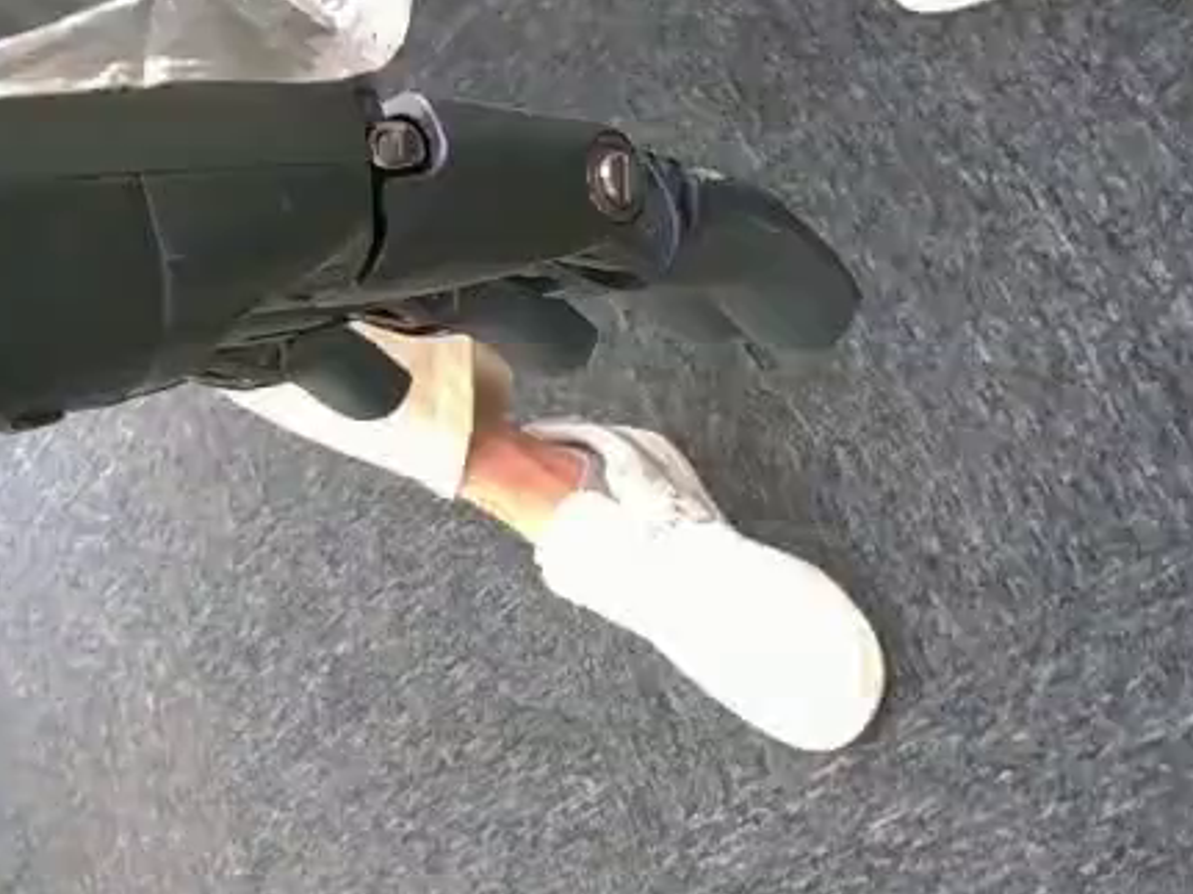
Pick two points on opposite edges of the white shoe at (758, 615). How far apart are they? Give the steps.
True span: about 20.8 cm
Opposite edges: (577, 493), (880, 698)
Span in pixels = sqrt((880 - 577)^2 + (698 - 493)^2) = 366 px
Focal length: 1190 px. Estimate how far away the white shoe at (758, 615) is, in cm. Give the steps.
Depth = focal length * true span / span in pixels = 1190 * 20.8 / 366 = 67.6 cm
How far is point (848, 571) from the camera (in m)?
0.700
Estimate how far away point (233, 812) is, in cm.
114.9
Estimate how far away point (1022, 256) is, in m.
0.643
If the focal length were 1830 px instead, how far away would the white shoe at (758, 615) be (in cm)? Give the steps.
Depth = focal length * true span / span in pixels = 1830 * 20.8 / 366 = 104.0 cm
